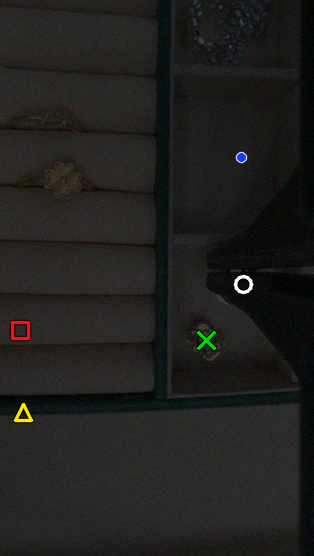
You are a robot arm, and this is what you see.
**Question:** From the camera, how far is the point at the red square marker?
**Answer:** Looks like 13.9 cm.

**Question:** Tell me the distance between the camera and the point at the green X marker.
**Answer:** 15.8 cm.

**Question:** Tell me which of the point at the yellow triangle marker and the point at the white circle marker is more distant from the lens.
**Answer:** The point at the yellow triangle marker is deeper.

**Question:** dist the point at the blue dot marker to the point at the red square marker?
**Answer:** Straight line: 8.7 cm.

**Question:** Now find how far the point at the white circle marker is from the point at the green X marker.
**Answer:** They're about 5.1 cm apart.

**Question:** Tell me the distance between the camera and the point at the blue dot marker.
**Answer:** It's about 15.7 cm away.

